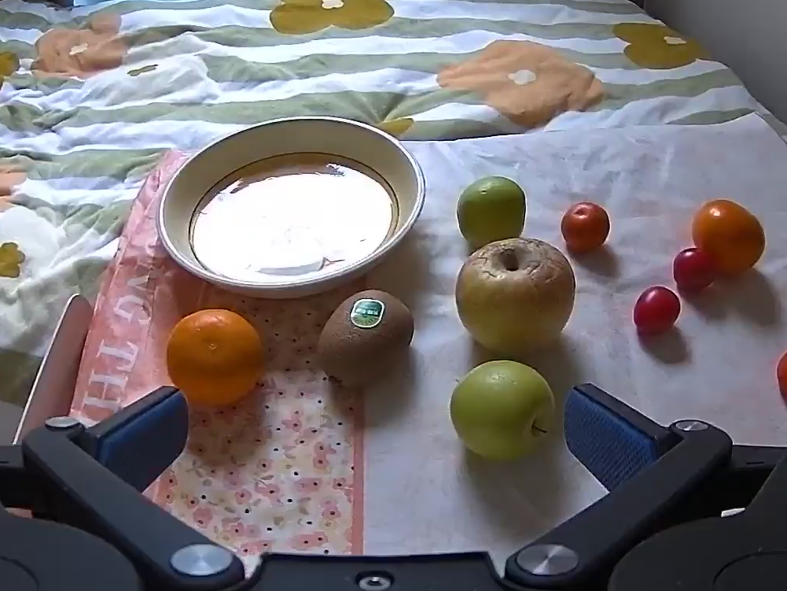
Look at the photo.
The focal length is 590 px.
Give me the width of the green apple near (502, 401), please. Measure in mm. Number only. Answer: 53
how long is the thing, the kiwi
Measure in mm. Number only. Answer: 61
Judging by the image, how wide do you think the kiwi is? Measure in mm. Number only. Answer: 42
Estimate how far from the lens the orange near (214, 356) is. Measure in mm. Number only. Answer: 317
What's the distance between the orange near (214, 356) and the kiwi near (371, 327)? Measure in mm. Number only. Answer: 91
